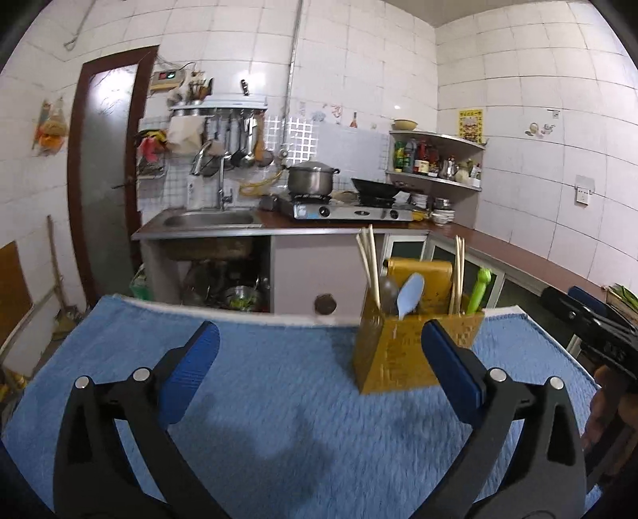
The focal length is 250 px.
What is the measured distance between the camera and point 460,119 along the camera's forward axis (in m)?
1.551

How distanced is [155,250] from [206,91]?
960 mm

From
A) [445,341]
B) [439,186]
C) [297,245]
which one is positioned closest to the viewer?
[445,341]

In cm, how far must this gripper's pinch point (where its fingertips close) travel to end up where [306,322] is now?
31.5

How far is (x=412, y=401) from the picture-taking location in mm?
274

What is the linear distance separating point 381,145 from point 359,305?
46.57 inches

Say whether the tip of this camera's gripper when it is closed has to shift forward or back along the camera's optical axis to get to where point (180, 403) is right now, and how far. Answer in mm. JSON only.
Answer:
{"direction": "back", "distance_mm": 64}

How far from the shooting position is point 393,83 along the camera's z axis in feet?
5.068

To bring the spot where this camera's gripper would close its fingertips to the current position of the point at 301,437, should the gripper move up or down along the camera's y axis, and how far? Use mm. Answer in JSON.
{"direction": "down", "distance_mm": 169}

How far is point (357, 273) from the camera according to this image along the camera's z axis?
134.0cm

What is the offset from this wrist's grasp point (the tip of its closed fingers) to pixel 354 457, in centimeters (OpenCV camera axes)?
(3.9, 18.4, 6.6)

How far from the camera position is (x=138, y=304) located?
0.389 meters

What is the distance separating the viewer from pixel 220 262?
1.286 metres

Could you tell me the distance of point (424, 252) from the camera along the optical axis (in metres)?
1.378

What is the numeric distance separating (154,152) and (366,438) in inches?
63.40

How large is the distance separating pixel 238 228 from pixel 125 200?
0.959m

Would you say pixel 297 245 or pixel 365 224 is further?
pixel 365 224

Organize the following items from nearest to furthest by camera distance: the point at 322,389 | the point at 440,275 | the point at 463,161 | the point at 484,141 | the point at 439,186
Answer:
the point at 322,389 → the point at 440,275 → the point at 484,141 → the point at 463,161 → the point at 439,186

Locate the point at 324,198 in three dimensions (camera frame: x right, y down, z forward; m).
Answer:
(0.033, -0.295, 1.280)

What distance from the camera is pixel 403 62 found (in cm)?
150.0

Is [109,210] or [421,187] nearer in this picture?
[109,210]

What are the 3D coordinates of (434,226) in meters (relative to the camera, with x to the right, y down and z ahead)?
(0.759, -0.185, 1.479)

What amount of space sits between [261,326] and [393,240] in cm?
101.6

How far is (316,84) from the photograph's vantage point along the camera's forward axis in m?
1.372

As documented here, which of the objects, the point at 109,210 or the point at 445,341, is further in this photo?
the point at 109,210

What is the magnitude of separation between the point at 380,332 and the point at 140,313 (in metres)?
0.425

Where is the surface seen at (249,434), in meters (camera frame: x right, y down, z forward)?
(-0.077, 0.200, 0.213)
